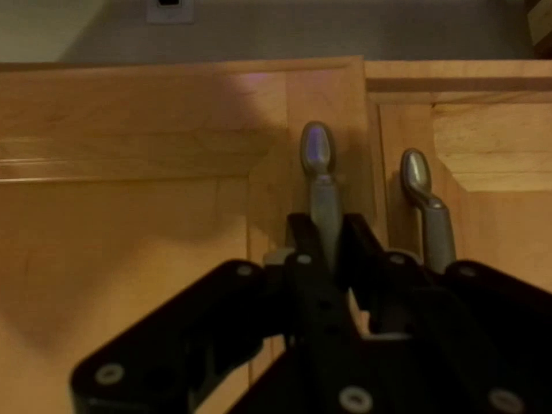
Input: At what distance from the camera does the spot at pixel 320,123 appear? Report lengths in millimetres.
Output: approximately 190 millimetres
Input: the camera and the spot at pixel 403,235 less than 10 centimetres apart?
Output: no
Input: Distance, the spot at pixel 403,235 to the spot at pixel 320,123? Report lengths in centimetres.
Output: approximately 7.3 centimetres
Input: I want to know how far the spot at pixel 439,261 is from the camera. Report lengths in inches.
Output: approximately 7.6 inches
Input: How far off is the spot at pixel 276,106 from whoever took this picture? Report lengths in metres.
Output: approximately 0.196 metres
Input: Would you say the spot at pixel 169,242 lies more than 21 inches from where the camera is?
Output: no
